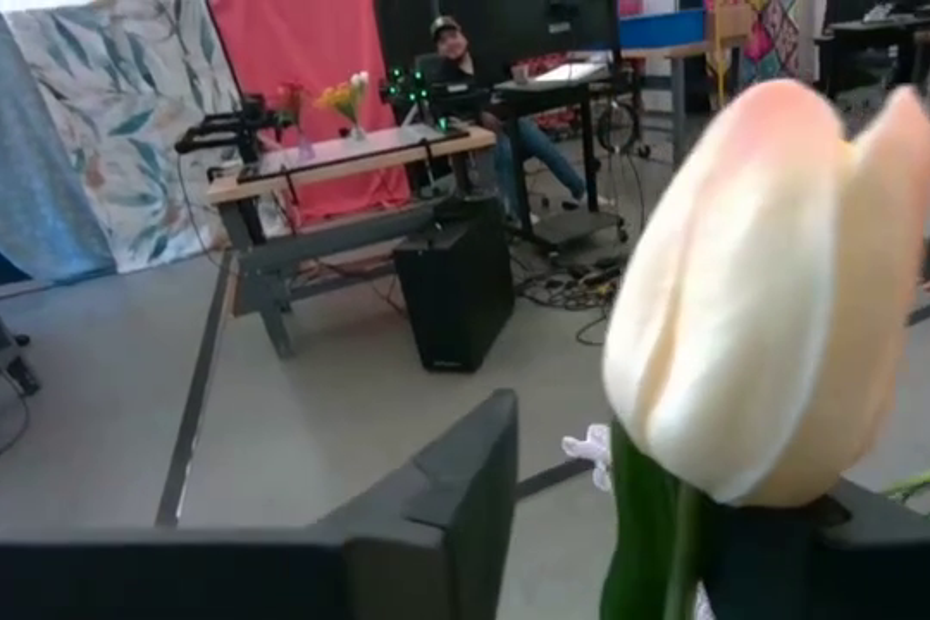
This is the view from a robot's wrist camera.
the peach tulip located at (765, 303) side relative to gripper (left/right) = right
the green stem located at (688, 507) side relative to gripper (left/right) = right
